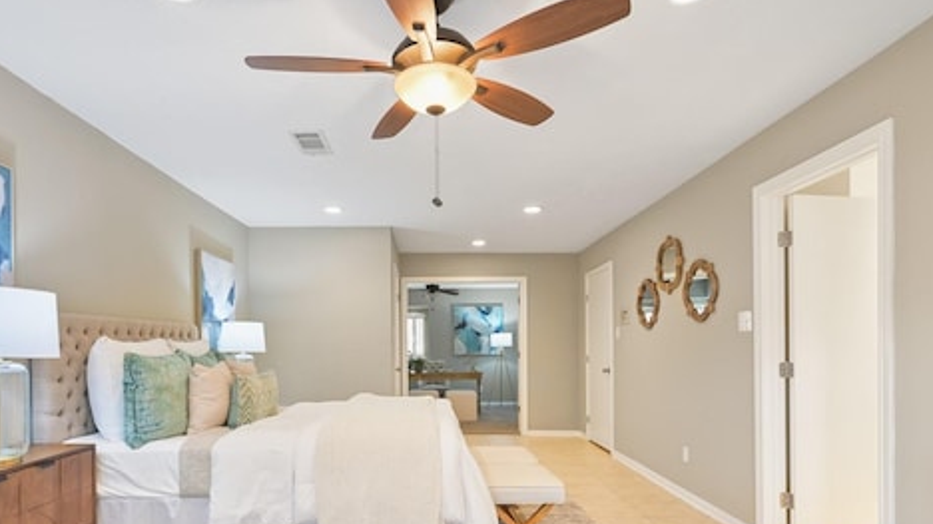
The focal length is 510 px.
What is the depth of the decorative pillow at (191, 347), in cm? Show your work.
Edges: (171, 347), (210, 347)
Physical size ≈ 26.2 cm
Size in the image = 210 − 171 = 39 px
Depth = focal length × physical size ÷ size in the image = 510 × 26.2 ÷ 39 = 342.6 cm
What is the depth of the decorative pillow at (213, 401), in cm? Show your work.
Edges: (211, 364), (210, 430)
Physical size ≈ 36.0 cm
Size in the image = √((211 − 210)² + (430 − 364)²) = 66 px
Depth = focal length × physical size ÷ size in the image = 510 × 36.0 ÷ 66 = 278.2 cm
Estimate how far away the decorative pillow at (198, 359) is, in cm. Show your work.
Edges: (179, 356), (221, 356)
Physical size ≈ 25.9 cm
Size in the image = 221 − 179 = 42 px
Depth = focal length × physical size ÷ size in the image = 510 × 25.9 ÷ 42 = 314.5 cm
